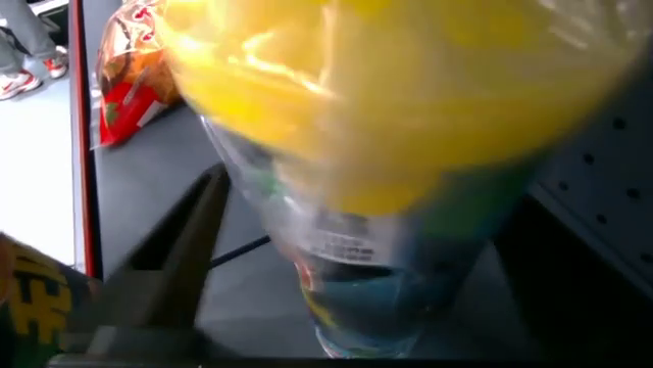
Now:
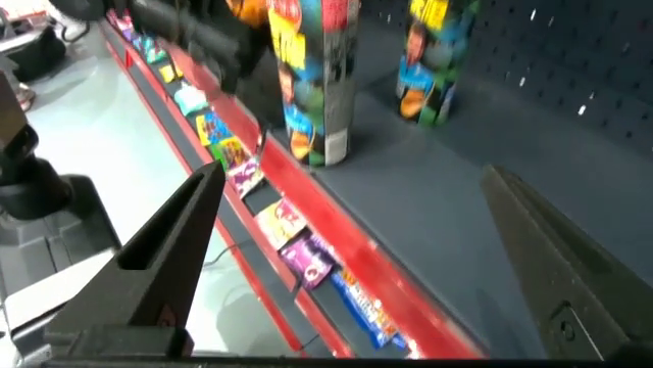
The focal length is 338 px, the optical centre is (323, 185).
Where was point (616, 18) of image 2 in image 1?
out of view
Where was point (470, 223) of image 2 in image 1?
out of view
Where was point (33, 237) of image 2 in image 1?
out of view
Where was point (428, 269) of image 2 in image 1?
out of view
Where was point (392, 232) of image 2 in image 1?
out of view
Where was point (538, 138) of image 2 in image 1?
out of view
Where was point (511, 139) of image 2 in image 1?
out of view
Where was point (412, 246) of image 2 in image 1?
out of view
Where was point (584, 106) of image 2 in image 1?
out of view
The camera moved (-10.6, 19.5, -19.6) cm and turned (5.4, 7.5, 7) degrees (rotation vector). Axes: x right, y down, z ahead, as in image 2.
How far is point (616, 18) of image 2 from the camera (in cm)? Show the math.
In image 1: out of view, so can't triangulate
Estimated depth ≈ 31.9 cm
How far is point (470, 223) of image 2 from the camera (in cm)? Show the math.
In image 1: out of view, so can't triangulate
Estimated depth ≈ 29.9 cm
